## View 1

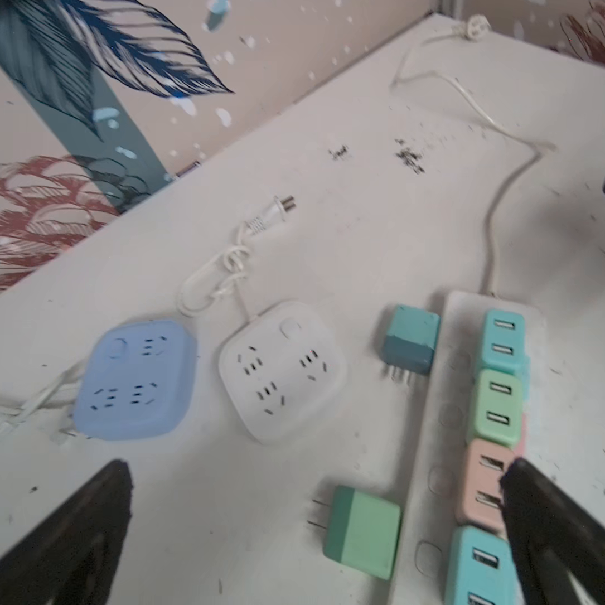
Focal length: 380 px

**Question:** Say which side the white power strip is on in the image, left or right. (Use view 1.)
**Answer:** right

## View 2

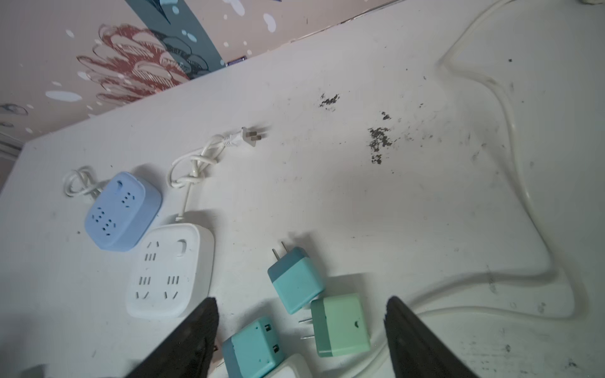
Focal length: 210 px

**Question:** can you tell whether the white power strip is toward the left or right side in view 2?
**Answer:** left

